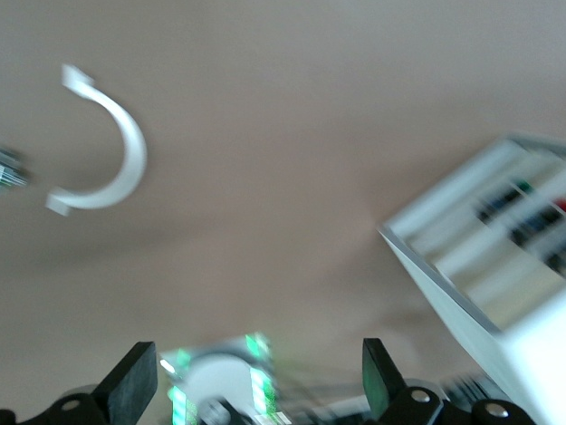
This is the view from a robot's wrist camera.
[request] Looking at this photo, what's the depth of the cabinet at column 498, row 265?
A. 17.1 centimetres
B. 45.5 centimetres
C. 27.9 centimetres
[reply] B.
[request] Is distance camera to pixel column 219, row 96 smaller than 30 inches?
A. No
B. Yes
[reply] B.
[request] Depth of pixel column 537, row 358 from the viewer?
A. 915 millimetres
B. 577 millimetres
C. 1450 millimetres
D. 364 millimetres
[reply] D.
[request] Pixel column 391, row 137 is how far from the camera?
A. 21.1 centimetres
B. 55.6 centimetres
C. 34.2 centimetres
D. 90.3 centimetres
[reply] B.
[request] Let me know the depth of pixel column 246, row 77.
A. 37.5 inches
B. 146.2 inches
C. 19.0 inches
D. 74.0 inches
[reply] C.
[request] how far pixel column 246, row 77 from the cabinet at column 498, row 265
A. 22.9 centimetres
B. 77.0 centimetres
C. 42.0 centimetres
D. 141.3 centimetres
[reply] C.
